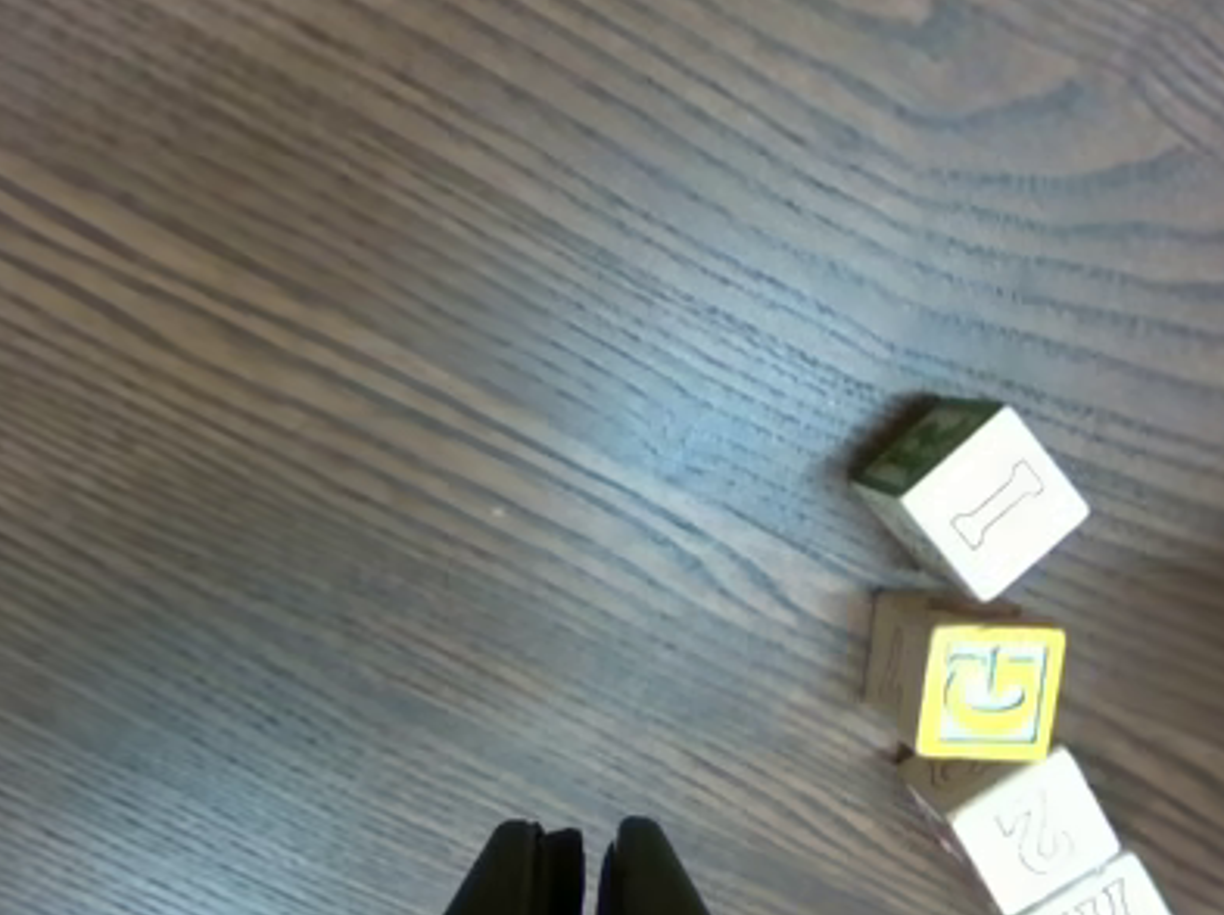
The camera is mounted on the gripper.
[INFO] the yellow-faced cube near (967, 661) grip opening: 3.8 centimeters.
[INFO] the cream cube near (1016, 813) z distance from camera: 21.8 centimeters.
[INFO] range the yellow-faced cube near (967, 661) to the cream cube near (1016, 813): 3.7 centimeters.
